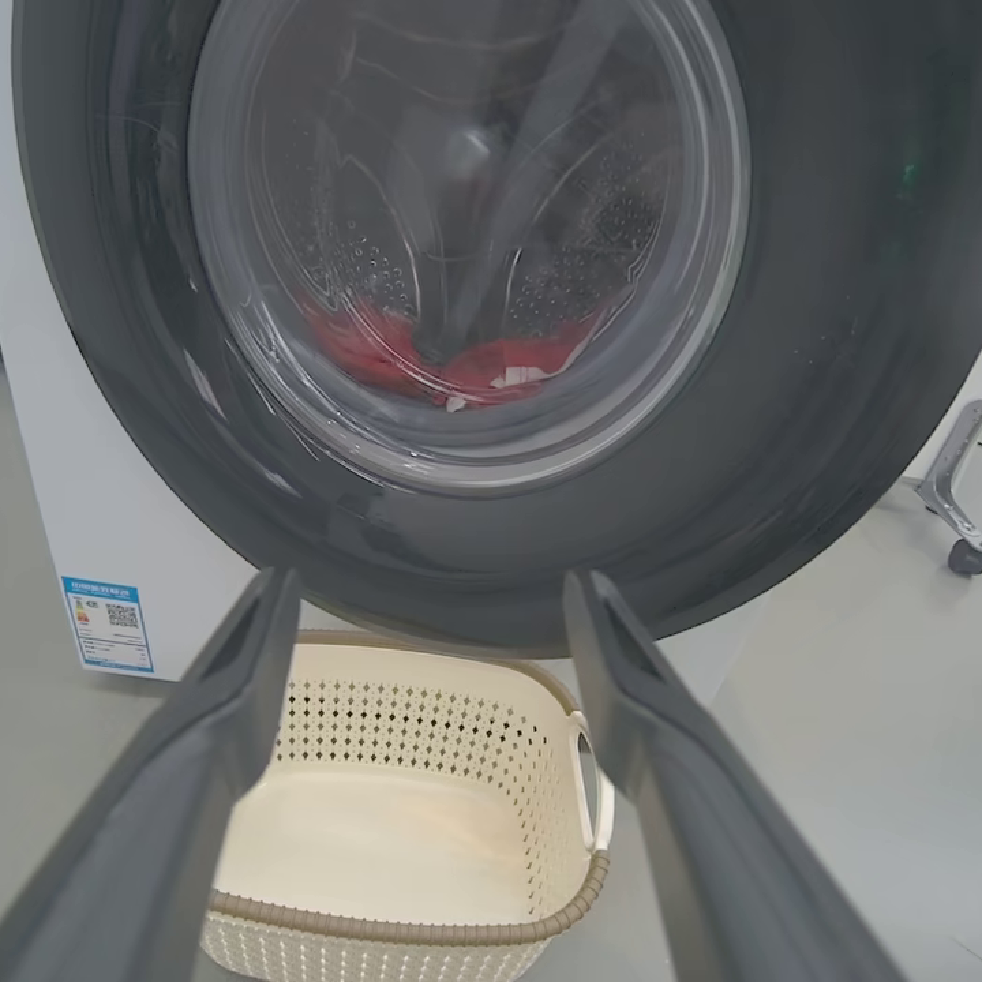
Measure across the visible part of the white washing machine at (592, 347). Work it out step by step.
Physical size ≈ 50.5 cm
Edge pixels: (3, 347), (979, 347)
Size in the image = 979 - 3 = 976 px
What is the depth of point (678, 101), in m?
0.348
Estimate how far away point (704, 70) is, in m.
0.342
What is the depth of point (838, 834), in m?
0.613
